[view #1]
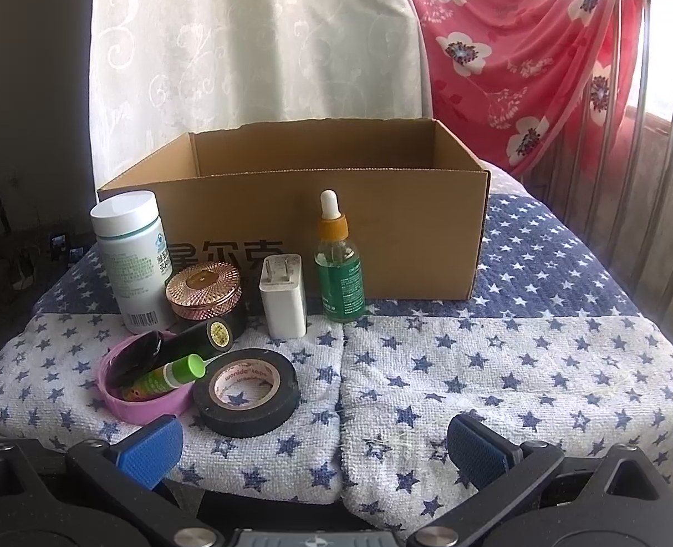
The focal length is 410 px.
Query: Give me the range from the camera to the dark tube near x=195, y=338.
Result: Approx. 22 cm
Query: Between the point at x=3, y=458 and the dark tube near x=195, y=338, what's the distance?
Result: Approx. 16 cm
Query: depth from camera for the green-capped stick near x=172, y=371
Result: Approx. 22 cm
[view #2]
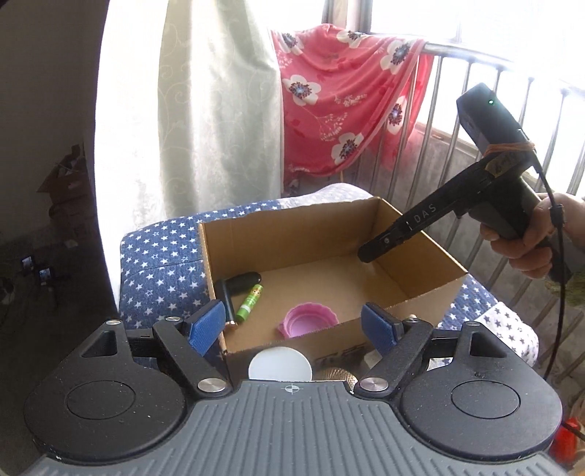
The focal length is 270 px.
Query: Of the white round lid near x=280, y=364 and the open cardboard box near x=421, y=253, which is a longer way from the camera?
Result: The open cardboard box
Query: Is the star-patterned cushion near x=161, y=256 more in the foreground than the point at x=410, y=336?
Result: No
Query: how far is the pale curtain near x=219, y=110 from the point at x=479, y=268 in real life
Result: Approx. 128 cm
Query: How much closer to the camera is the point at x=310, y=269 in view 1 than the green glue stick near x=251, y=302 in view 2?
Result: 5 cm
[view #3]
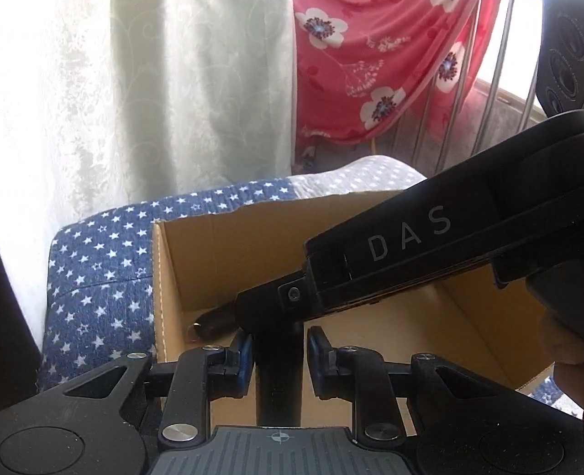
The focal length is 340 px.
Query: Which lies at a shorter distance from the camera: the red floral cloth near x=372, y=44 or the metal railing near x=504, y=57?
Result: The metal railing
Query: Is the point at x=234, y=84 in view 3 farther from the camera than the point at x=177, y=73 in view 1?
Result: Yes
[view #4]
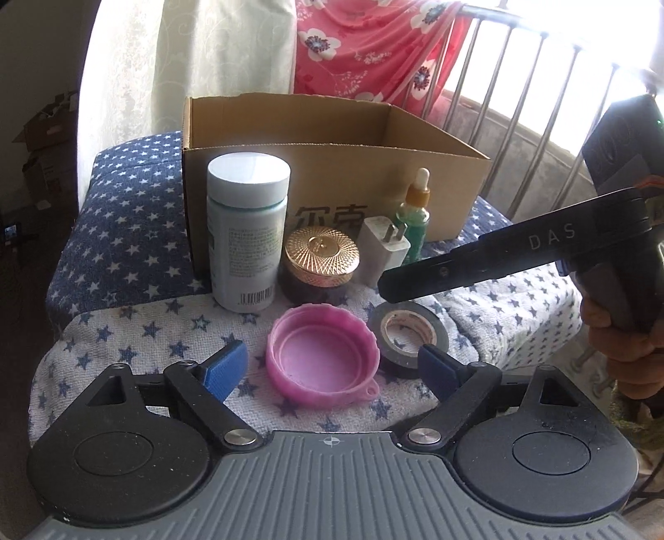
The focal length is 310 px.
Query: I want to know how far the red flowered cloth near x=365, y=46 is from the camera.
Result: Approx. 116 cm
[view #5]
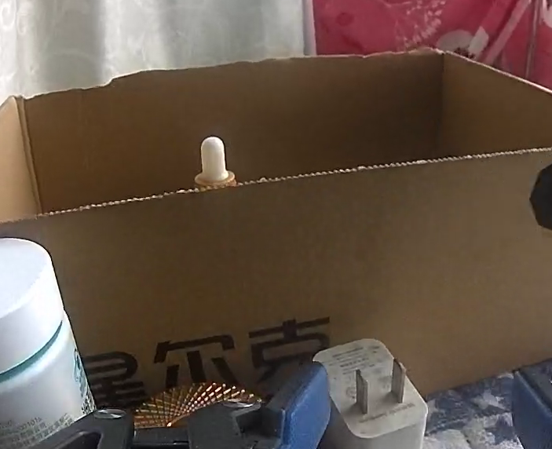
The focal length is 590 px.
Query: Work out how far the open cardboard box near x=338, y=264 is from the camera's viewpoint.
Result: Approx. 20 cm
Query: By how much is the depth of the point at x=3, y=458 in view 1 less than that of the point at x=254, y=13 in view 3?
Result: 80 cm
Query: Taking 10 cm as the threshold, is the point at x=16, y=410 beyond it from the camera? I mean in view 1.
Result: Yes
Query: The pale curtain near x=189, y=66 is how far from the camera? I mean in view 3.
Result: Approx. 82 cm
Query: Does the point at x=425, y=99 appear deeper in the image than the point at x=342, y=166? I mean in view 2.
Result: No
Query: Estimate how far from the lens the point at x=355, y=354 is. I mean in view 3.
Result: Approx. 10 cm
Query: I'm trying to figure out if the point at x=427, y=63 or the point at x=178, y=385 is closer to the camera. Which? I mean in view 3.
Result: The point at x=178, y=385
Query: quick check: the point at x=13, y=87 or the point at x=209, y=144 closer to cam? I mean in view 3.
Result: The point at x=13, y=87
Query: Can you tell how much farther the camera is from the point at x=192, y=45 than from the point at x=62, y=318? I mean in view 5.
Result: Approx. 97 cm
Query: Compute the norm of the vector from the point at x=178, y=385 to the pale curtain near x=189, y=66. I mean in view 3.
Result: Approx. 93 cm
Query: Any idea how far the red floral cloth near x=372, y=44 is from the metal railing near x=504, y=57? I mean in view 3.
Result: Approx. 51 cm
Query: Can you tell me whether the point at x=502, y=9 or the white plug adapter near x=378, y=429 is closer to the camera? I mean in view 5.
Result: The white plug adapter near x=378, y=429
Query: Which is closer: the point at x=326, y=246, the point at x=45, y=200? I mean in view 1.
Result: The point at x=326, y=246
